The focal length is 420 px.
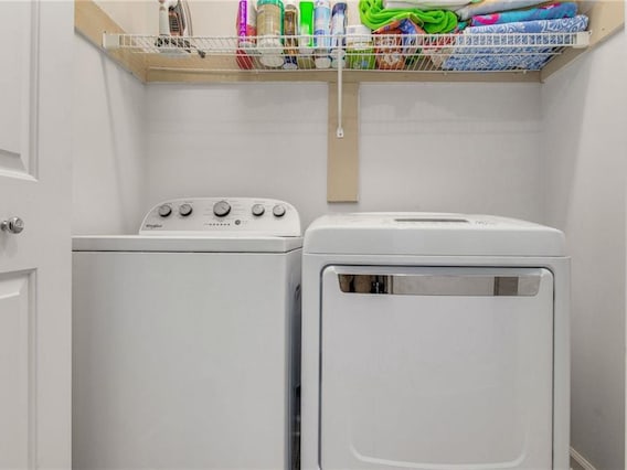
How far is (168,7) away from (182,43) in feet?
0.47

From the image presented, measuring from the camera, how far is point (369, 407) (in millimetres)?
1045

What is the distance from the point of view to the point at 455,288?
1.02 metres

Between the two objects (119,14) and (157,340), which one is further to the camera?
(119,14)

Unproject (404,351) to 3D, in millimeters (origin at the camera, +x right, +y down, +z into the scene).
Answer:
(228, 291, 1029)

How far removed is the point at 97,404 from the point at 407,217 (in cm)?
102

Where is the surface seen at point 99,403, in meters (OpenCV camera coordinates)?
(-0.55, 0.44, 1.09)

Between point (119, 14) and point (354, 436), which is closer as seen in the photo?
point (354, 436)

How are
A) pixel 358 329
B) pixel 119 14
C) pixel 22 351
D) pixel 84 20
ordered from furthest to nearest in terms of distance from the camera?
pixel 119 14
pixel 84 20
pixel 358 329
pixel 22 351

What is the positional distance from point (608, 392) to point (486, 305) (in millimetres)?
672

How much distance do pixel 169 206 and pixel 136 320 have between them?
659 millimetres

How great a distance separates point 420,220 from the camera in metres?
1.29

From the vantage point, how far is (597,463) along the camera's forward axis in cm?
135

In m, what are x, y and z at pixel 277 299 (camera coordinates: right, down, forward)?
(-0.09, 0.17, 1.07)

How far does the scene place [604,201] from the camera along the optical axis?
4.32 ft

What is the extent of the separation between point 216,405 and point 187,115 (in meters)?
1.25

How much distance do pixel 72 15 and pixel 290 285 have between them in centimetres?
82

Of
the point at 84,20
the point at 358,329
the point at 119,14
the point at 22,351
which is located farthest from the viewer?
the point at 119,14

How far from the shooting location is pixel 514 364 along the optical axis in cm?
101

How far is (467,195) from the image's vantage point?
69.5 inches

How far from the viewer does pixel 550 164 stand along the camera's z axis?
167 centimetres

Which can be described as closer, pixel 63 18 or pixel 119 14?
pixel 63 18

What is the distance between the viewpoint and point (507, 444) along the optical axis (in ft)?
3.36
